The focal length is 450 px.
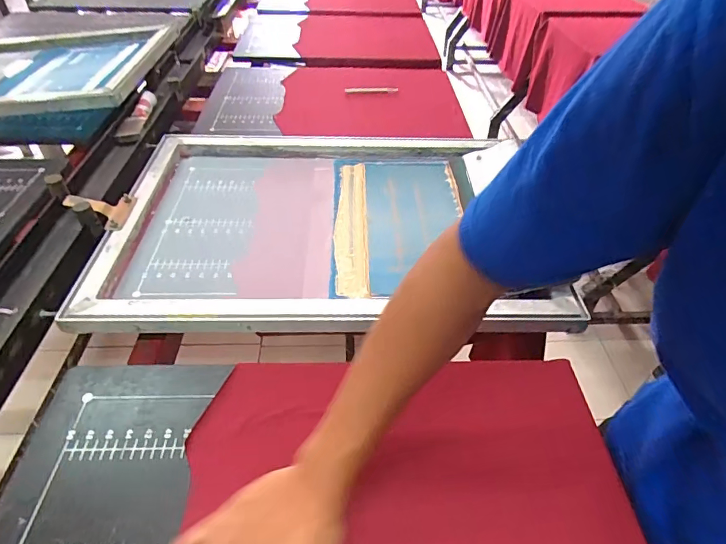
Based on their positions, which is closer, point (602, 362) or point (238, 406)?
point (238, 406)

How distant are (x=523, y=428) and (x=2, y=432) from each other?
1617 mm

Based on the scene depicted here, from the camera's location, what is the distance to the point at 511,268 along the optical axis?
0.33m

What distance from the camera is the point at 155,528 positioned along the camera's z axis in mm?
412

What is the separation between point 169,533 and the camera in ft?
1.34

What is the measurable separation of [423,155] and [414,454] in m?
0.61

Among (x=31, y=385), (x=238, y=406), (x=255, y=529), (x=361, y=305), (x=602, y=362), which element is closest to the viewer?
(x=255, y=529)

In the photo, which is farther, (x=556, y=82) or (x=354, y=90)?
(x=556, y=82)

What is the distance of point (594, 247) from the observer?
0.985ft

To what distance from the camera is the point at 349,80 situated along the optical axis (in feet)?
4.03

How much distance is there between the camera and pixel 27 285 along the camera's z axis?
686 millimetres

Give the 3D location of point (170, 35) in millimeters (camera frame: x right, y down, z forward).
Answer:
(-514, -633, 1214)

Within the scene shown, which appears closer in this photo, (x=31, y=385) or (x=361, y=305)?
(x=361, y=305)

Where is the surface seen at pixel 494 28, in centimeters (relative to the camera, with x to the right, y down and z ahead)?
(72.7, -134.8, 251.4)

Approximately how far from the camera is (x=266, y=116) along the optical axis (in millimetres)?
1054

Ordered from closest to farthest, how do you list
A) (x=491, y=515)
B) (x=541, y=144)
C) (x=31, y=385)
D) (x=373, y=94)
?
(x=541, y=144) < (x=491, y=515) < (x=373, y=94) < (x=31, y=385)

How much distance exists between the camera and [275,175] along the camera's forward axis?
86.6cm

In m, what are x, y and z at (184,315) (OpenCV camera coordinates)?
(-0.223, 0.054, 0.567)

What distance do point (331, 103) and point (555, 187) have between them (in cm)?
100.6

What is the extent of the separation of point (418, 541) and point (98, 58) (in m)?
1.46

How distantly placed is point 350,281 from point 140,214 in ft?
1.20

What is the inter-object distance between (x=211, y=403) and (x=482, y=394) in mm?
309

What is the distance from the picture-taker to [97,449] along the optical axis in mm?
467
